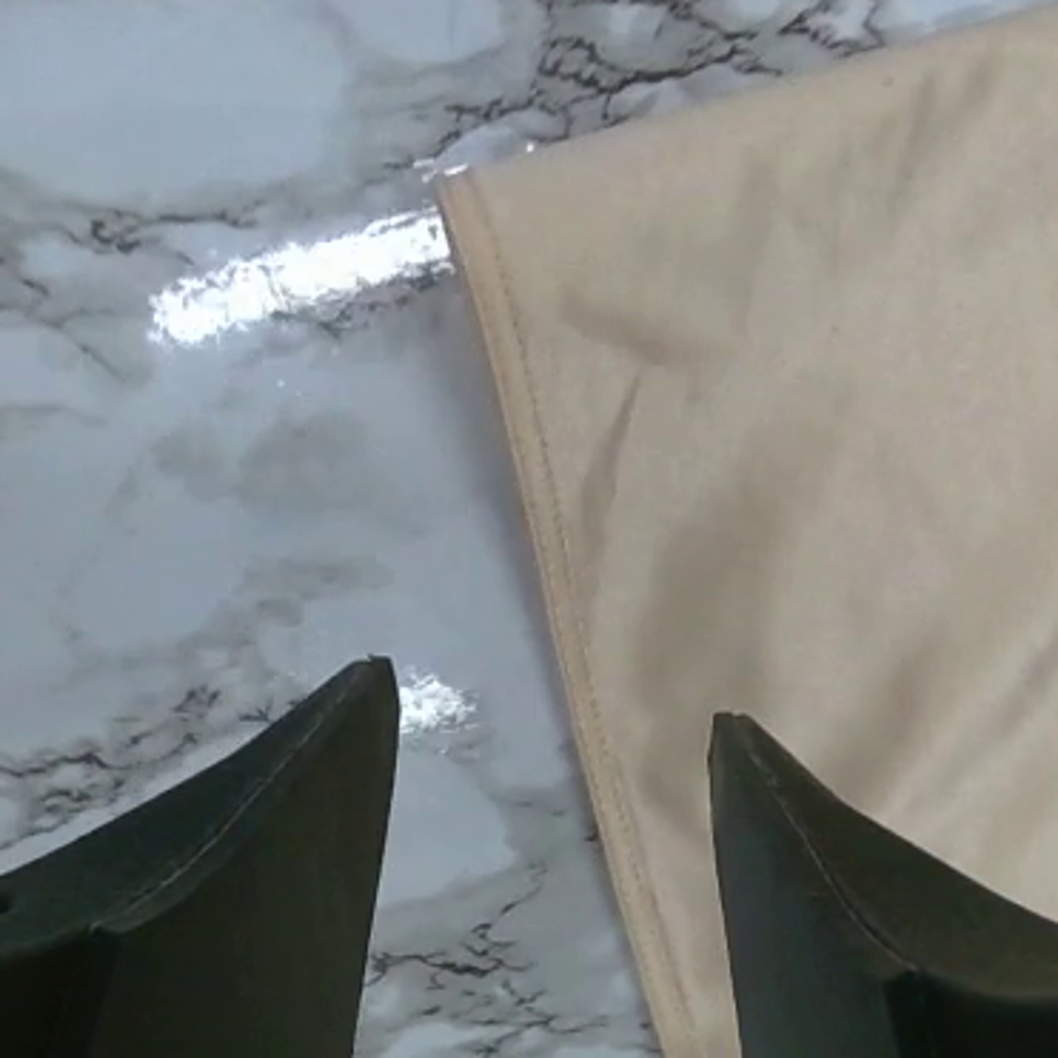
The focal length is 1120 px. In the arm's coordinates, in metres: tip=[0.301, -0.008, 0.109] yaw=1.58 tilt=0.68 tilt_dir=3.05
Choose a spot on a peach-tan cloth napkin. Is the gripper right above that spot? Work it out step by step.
Peach-tan cloth napkin: at (996, 397)
Going straight down, the gripper lands at: (525, 600)
Error right in the image ≈ 0.100 m
Error up in the image ≈ 0.043 m
Image right, in the arm's axes = (cos(yaw), sin(yaw)) = (cos(1.58), sin(1.58)) = (-0.009, 1.000)
Image up, in the arm's axes = (-sin(yaw), cos(yaw)) = (-1.000, -0.009)
Move = error right × image right + error up × image up = 0.100 × (-0.009, 1.000) + 0.043 × (-1.000, -0.009) = (-0.044, 0.100) m
Target = tip + move = (0.301, -0.008) + (-0.044, 0.100) = (0.257, 0.092) m
Length of the move = √((-0.044)² + 0.100²) = 0.109 m
Lined up (within 0.02 m)? 0.109 ≥ 0.02, so no
